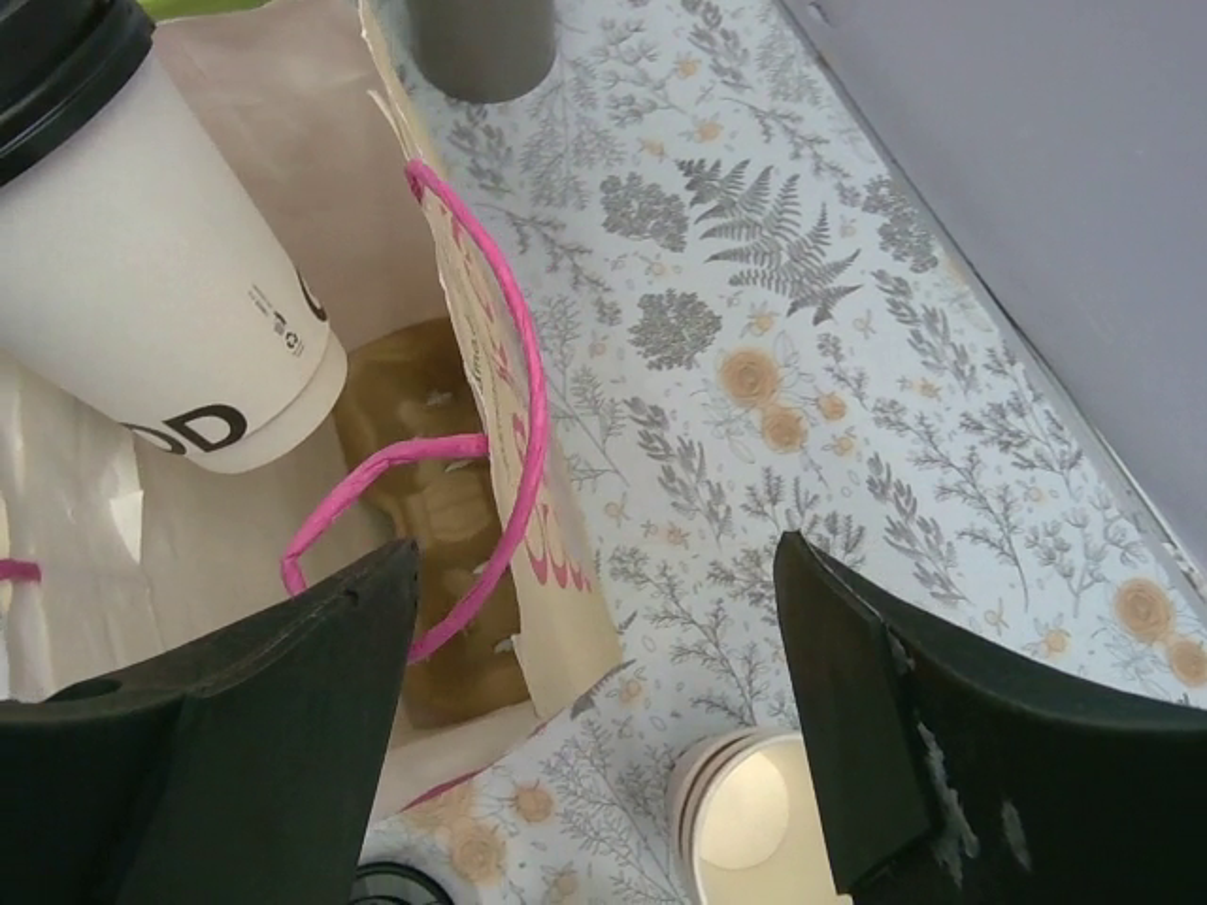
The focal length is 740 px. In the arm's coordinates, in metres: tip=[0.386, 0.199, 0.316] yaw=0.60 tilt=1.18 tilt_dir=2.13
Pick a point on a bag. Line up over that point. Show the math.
Bag: at (325, 174)
Where the gripper would land: (557, 647)
Gap right in the picture ≈ -0.099 m
Gap up in the picture ≈ 0.163 m
Picture right, in the arm's axes = (cos(yaw), sin(yaw)) = (cos(0.60), sin(0.60)) = (0.825, 0.565)
Picture up, in the arm's axes = (-sin(yaw), cos(yaw)) = (-0.565, 0.825)
Move = gap right · picture right + gap up · picture up = -0.099 · (0.825, 0.565) + 0.163 · (-0.565, 0.825) = (-0.174, 0.079) m
Goal = tip + move = (0.386, 0.199) + (-0.174, 0.079) = (0.212, 0.278) m
Length of the move = √((-0.174)² + 0.079²) = 0.191 m
Lined up to begin with (within 0.02 m)? 0.191 ≥ 0.02, so no
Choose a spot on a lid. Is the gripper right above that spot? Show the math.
Lid: at (68, 51)
Where the gripper would land: (557, 647)
Gap right in the picture ≈ -0.107 m
Gap up in the picture ≈ 0.092 m
Picture right, in the arm's axes = (cos(yaw), sin(yaw)) = (cos(0.60), sin(0.60)) = (0.825, 0.565)
Picture up, in the arm's axes = (-sin(yaw), cos(yaw)) = (-0.565, 0.825)
Move = gap right · picture right + gap up · picture up = -0.107 · (0.825, 0.565) + 0.092 · (-0.565, 0.825) = (-0.140, 0.015) m
Goal = tip + move = (0.386, 0.199) + (-0.140, 0.015) = (0.246, 0.214) m
Length of the move = √((-0.140)² + 0.015²) = 0.141 m
Lined up (within 0.02 m)? 0.141 ≥ 0.02, so no
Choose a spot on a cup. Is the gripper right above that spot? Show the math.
Cup: at (153, 296)
Where the gripper would land: (557, 647)
Gap right in the picture ≈ -0.104 m
Gap up in the picture ≈ 0.062 m
Picture right, in the arm's axes = (cos(yaw), sin(yaw)) = (cos(0.60), sin(0.60)) = (0.825, 0.565)
Picture up, in the arm's axes = (-sin(yaw), cos(yaw)) = (-0.565, 0.825)
Move = gap right · picture right + gap up · picture up = -0.104 · (0.825, 0.565) + 0.062 · (-0.565, 0.825) = (-0.121, -0.008) m
Goal = tip + move = (0.386, 0.199) + (-0.121, -0.008) = (0.265, 0.191) m
Length of the move = √((-0.121)² + (-0.008)²) = 0.121 m
Lined up (within 0.02 m)? 0.121 ≥ 0.02, so no
